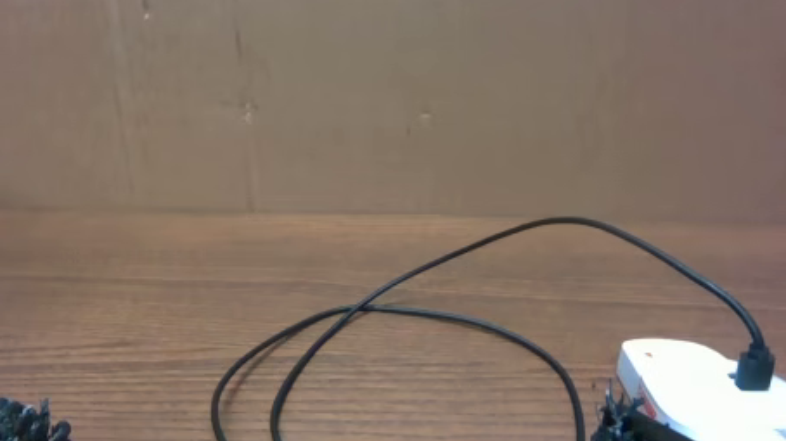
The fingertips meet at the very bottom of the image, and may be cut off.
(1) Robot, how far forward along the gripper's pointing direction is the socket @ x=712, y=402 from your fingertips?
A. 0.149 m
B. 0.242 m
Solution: A.
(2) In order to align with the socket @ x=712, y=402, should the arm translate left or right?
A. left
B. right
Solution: B.
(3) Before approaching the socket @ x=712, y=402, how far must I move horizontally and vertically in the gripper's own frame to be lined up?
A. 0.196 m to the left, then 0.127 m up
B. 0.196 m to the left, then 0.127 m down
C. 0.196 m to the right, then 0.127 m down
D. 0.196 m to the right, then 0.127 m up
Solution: C.
